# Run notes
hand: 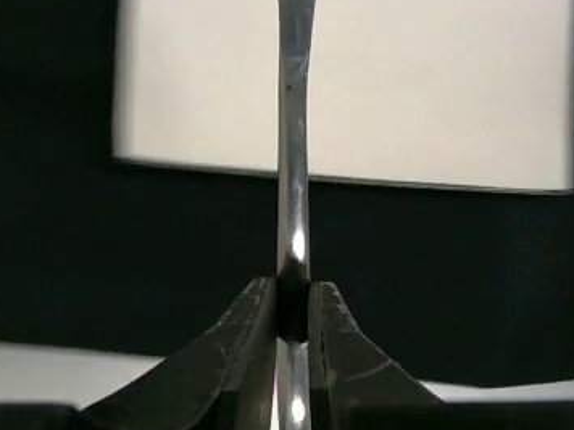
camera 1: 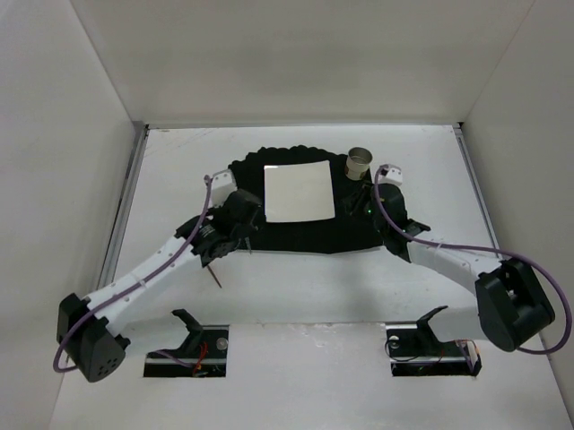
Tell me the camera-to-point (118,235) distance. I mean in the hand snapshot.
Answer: 27.6cm
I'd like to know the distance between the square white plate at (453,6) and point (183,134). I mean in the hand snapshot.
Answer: 14.0cm
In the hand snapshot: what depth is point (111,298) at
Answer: 27.7cm
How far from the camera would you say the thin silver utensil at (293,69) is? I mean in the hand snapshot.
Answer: 13.8cm
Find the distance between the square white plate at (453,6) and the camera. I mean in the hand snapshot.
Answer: 29.3cm
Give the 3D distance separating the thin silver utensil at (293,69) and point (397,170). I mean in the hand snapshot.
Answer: 16.2cm
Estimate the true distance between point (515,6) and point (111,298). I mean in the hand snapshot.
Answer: 23.0cm
